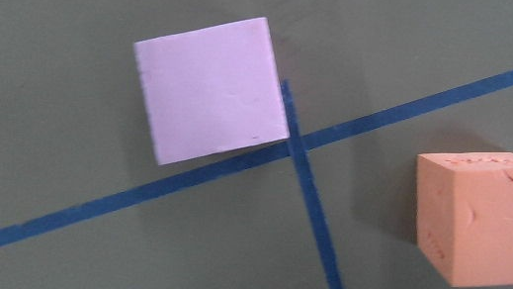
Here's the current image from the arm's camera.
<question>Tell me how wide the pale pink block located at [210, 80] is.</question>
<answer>About 6.3 centimetres.</answer>
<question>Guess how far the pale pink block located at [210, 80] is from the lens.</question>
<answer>About 22.1 centimetres.</answer>
